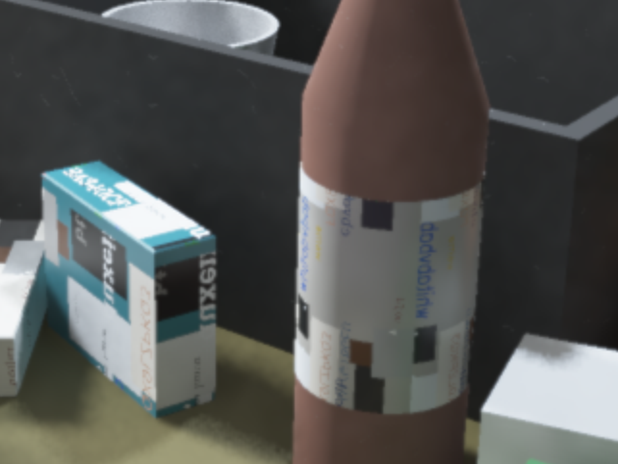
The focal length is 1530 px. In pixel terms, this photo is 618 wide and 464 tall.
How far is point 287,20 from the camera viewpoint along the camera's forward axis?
3.070ft

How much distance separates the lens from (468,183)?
0.481 metres

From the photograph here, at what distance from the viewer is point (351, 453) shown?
51.1 cm

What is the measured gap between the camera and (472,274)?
50.0cm
